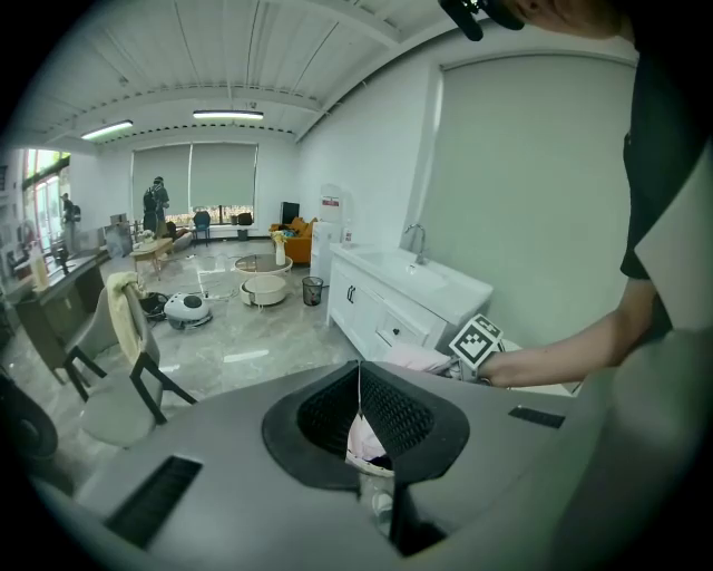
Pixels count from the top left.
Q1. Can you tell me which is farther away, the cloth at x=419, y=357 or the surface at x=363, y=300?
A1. The surface at x=363, y=300.

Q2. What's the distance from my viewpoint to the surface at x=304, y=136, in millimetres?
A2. It's roughly 3419 mm from the lens.

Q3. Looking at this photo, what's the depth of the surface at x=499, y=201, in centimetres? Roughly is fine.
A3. It's roughly 83 cm from the lens.

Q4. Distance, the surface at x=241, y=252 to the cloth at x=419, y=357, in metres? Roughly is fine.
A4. That's roughly 4.00 m.

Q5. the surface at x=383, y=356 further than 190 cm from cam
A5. No

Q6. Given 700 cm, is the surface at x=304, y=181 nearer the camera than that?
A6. Yes

